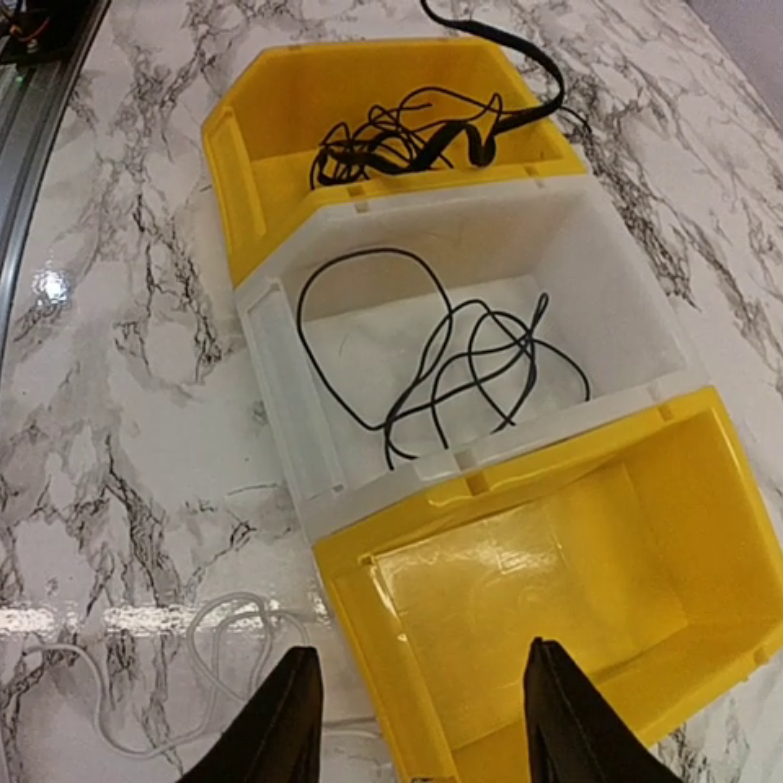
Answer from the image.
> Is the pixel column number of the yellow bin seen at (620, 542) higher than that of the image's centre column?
yes
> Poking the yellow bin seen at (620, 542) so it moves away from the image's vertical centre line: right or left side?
left
